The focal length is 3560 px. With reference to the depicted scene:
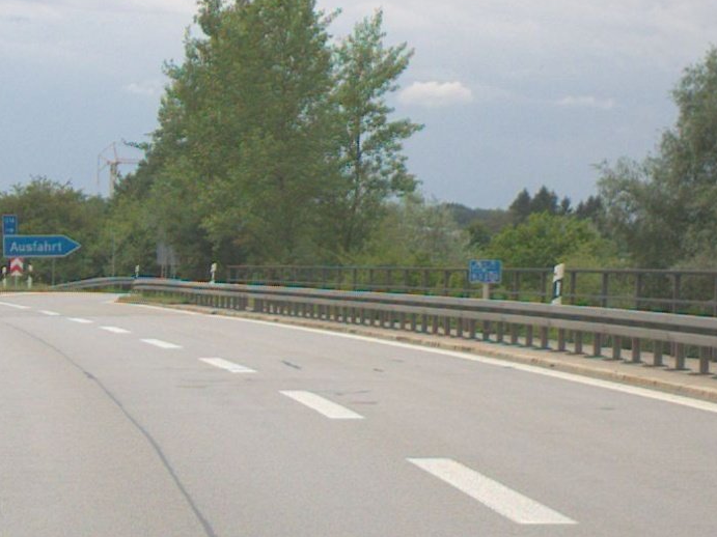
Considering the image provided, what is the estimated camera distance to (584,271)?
47315 millimetres

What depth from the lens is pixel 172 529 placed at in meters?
19.0

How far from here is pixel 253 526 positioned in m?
19.5

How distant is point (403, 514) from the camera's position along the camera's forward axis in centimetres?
2026

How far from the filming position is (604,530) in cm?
1904

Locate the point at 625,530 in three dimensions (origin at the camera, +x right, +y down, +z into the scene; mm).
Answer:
(1405, 1375, 18902)

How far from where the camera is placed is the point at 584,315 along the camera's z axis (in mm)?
47349

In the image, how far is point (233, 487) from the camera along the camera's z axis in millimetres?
22569

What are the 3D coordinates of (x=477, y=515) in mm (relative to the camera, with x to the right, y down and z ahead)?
(674, 1389, 20155)

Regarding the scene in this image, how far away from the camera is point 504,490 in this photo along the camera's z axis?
72.7 ft

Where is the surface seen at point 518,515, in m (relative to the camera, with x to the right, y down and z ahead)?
(0.89, 1.36, 19.81)

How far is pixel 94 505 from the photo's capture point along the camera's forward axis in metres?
20.9
